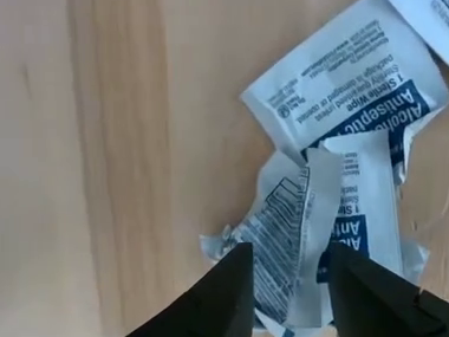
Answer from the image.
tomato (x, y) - can't see any tomato
jaws-to-crumpled packet located at (352, 228) translation - right 1.4 cm, up 1.2 cm, back 0.1 cm
